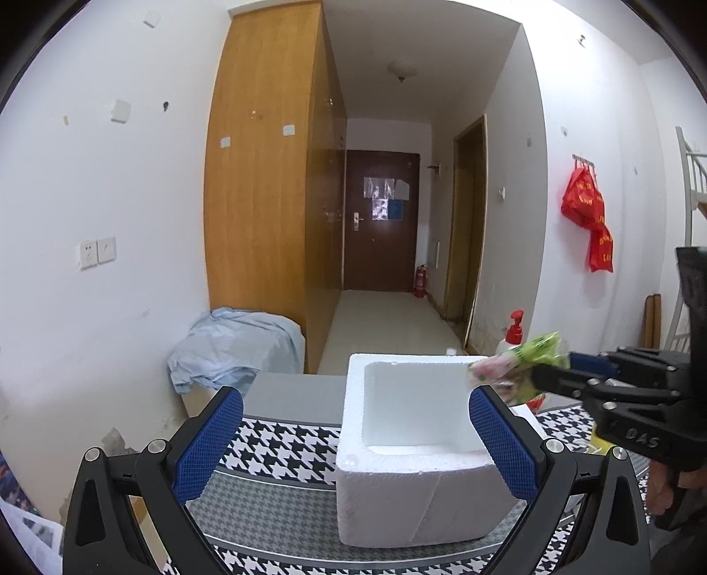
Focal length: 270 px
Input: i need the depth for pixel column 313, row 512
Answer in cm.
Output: 25.9
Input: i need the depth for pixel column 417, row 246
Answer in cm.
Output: 378.6
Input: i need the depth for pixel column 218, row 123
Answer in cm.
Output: 110.3
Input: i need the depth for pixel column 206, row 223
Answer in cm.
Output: 129.2
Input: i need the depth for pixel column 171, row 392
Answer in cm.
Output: 103.3
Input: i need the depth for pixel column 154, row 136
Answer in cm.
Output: 73.5
